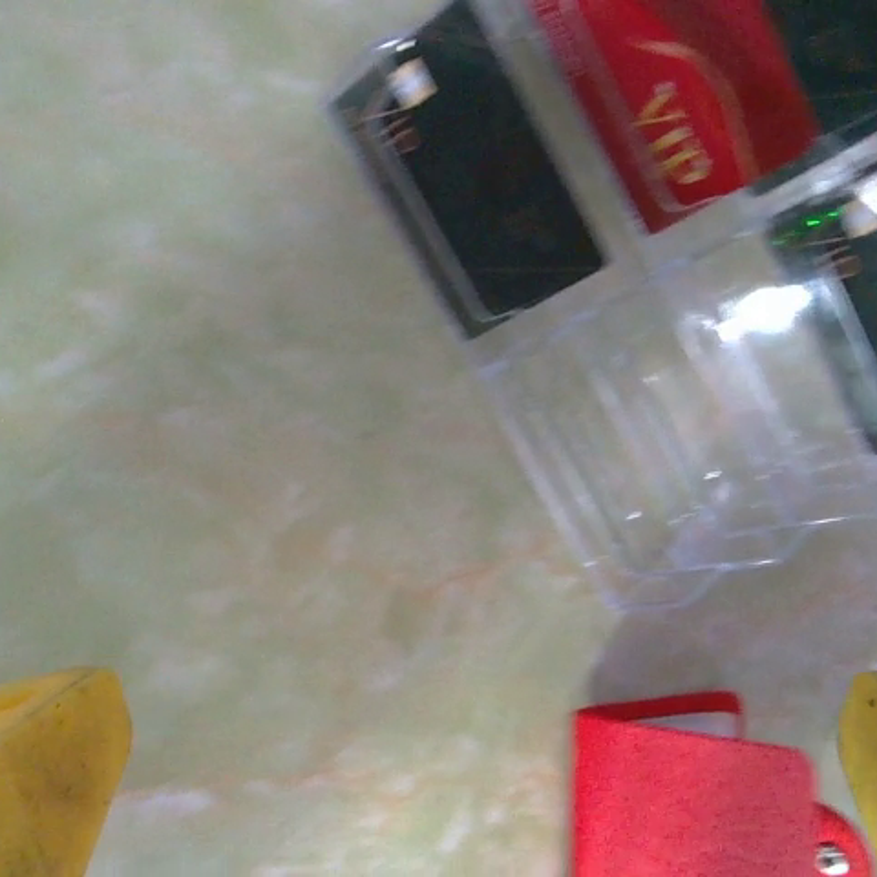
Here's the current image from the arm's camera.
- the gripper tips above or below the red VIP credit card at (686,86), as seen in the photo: below
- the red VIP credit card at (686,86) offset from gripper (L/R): right by 0.057m
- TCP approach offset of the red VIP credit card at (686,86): 0.162m
